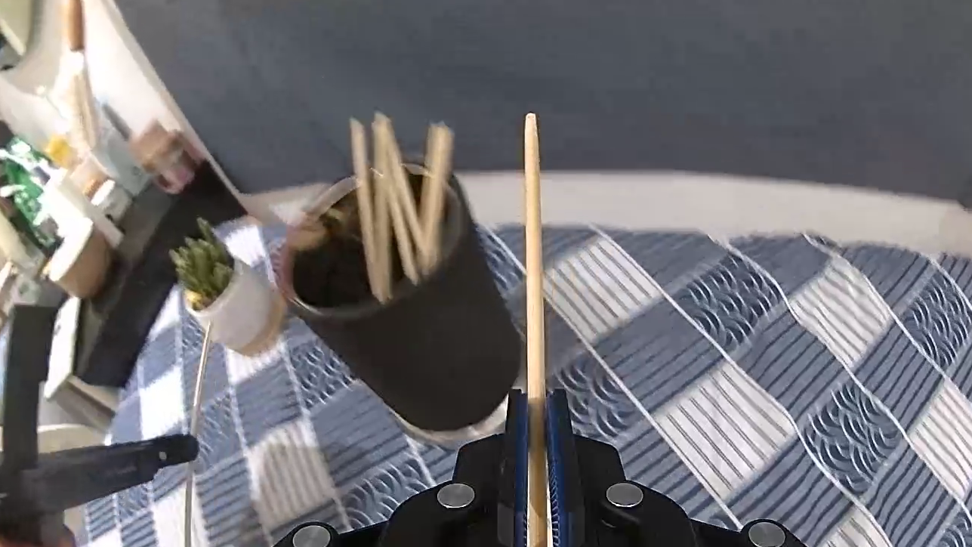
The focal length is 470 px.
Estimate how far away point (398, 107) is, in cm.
41.1
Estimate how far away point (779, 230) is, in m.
0.367
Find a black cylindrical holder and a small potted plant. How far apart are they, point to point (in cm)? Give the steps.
Black cylindrical holder: pixel (437, 351), depth ≈ 23.2 cm
Small potted plant: pixel (232, 300), depth ≈ 35.1 cm
Gap across the image ≈ 21.5 cm
Depth gap = 35.1 − 23.2 = 11.9 cm
Total distance = √(gap across the image² + depth gap²) = √(21.5² + 11.9²) = 24.6 cm
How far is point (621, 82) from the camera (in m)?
0.346
